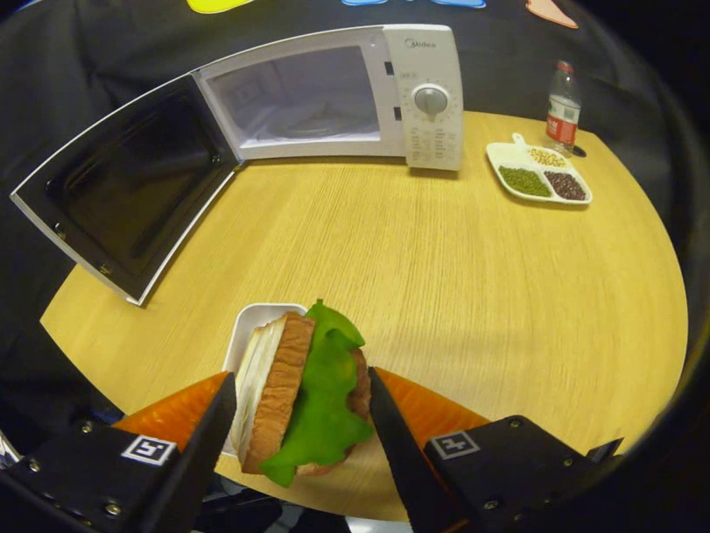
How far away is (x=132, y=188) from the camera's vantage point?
24.3 cm

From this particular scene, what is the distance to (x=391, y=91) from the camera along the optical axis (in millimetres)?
292

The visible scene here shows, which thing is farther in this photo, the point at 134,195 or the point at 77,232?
the point at 134,195

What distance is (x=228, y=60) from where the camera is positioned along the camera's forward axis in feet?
0.850

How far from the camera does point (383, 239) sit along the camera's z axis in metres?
0.319

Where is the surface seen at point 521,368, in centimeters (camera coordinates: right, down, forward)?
(16.1, 10.5, 21.4)

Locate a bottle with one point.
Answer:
(560,109)

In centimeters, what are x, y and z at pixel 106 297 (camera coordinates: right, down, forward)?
(-36.7, 5.8, 29.6)

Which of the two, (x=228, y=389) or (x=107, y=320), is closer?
(x=228, y=389)

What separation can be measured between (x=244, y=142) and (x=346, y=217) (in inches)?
9.96

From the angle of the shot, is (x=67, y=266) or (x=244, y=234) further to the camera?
(x=67, y=266)

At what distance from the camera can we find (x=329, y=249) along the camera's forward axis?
0.316 meters

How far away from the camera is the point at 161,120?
25.6 cm

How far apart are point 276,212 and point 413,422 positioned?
1.099 ft

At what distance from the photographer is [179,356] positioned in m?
0.243

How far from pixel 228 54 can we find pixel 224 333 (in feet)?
2.422

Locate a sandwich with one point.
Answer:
[302, 394]

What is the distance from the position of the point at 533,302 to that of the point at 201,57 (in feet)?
2.946

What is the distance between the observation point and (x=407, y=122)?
315 mm
